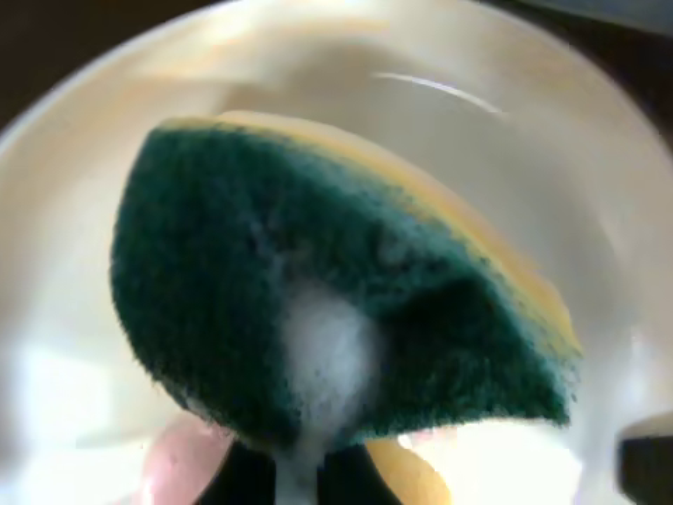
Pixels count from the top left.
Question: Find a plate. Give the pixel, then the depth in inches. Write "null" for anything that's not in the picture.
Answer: (7,337), 3.5 inches

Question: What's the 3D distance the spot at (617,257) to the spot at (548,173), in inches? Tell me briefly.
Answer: A string stretched from the spot at (617,257) to the spot at (548,173) would measure 1.4 inches.

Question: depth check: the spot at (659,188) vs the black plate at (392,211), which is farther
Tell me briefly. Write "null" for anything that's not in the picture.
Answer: null

